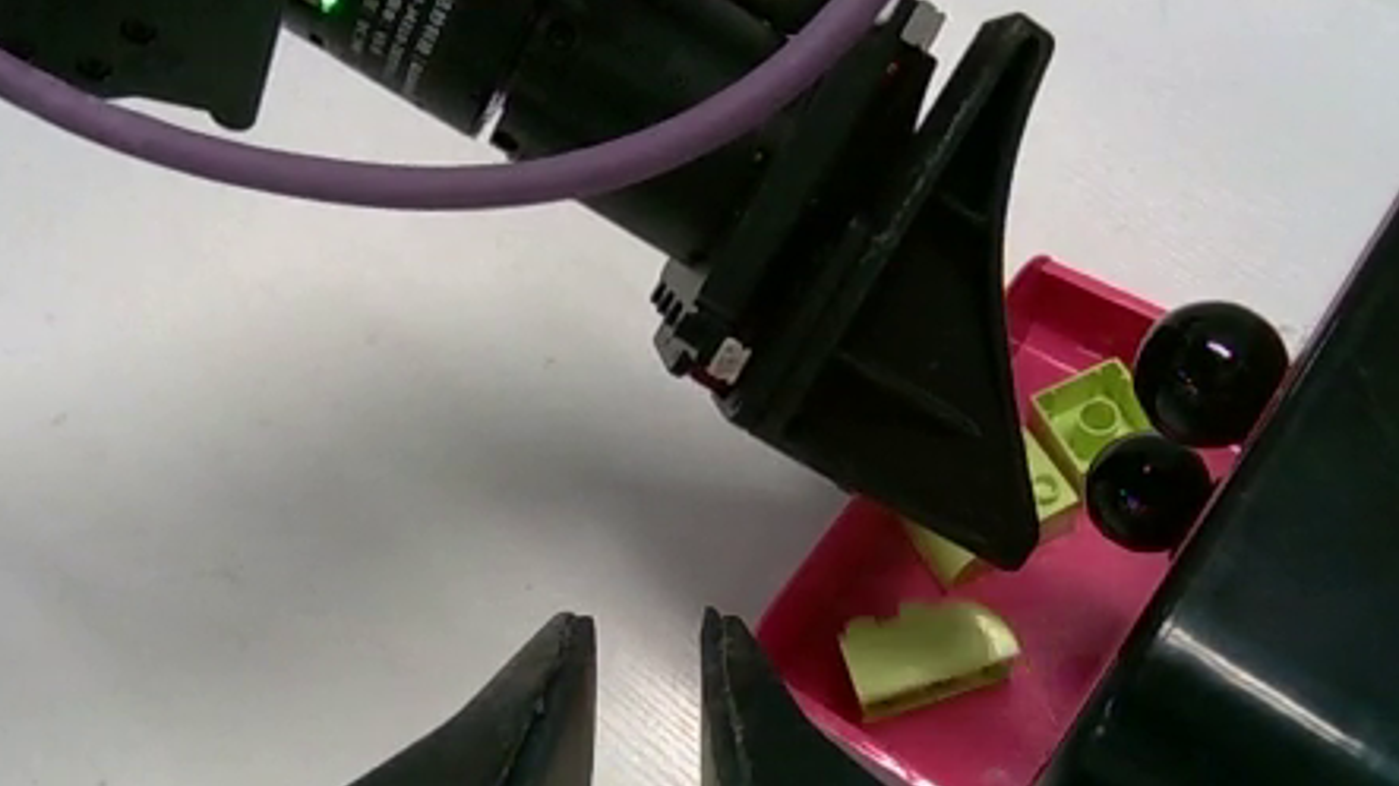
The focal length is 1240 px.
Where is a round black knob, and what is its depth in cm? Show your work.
Pixel: (1214, 361)
Endpoints: (1168, 433), (1245, 310)
Apparent span = sqrt((1245 - 1168)^2 + (433 - 310)^2) = 145 px
Actual span: about 2.9 cm
Distance from the camera = focal length * actual span / apparent span = 1240 * 2.9 / 145 = 24.8 cm
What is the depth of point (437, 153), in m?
0.50
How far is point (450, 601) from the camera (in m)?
0.42
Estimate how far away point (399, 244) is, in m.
0.48
